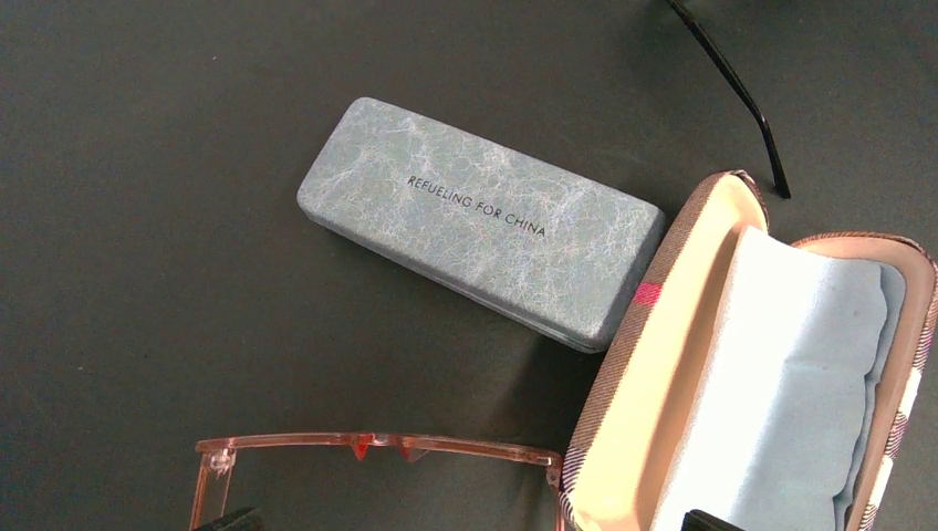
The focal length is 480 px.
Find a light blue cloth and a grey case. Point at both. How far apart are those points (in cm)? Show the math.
Light blue cloth: at (763, 456), depth ~ 19.0 cm
Grey case: at (532, 238), depth ~ 20.6 cm
Difference across the image ~ 12.6 cm
Depth difference = 20.6 - 19.0 = 1.6 cm
Distance = sqrt(difference across the image**2 + depth difference**2) = sqrt(12.6**2 + 1.6**2) = 12.7 cm
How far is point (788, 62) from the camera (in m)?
0.26
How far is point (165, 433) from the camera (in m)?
0.23
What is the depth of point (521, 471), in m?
0.21
